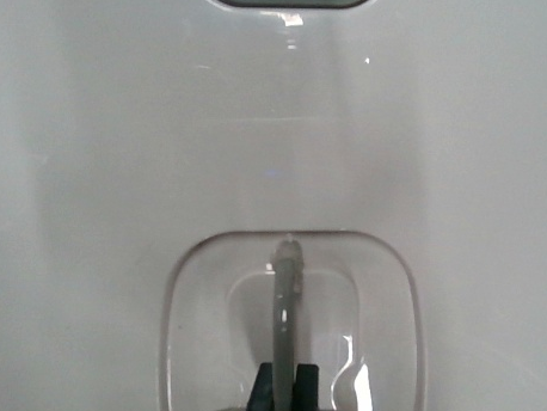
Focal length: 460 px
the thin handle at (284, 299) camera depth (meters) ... 0.147
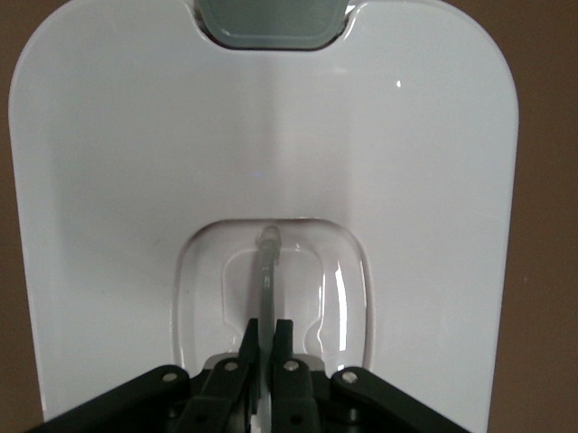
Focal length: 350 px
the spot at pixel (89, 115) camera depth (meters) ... 0.157
